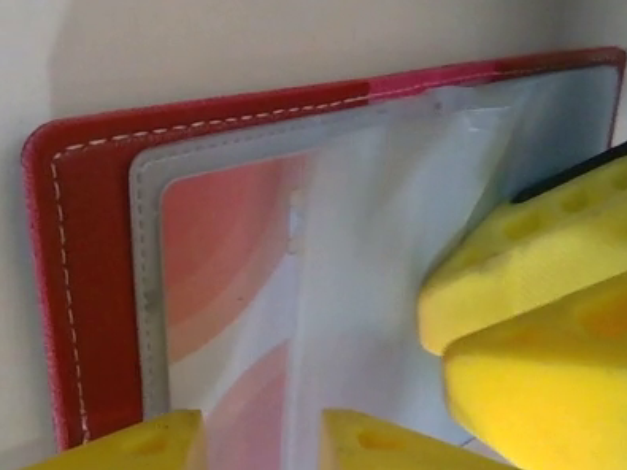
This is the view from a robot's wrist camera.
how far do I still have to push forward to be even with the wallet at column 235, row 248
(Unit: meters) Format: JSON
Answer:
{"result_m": 0.019}
